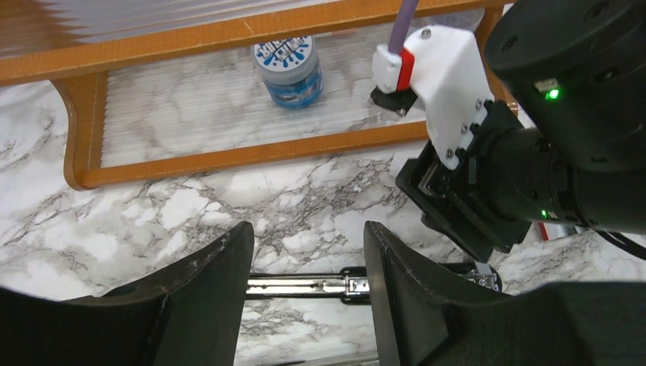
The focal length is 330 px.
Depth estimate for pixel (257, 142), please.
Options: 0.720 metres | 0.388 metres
0.388 metres
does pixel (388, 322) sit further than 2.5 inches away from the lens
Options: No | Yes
Yes
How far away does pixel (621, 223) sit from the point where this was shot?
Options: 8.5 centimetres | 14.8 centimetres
14.8 centimetres
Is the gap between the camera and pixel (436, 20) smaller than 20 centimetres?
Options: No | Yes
No
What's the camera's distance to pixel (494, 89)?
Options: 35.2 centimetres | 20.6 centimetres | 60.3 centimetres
35.2 centimetres
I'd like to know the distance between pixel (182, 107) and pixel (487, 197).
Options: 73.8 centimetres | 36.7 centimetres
36.7 centimetres
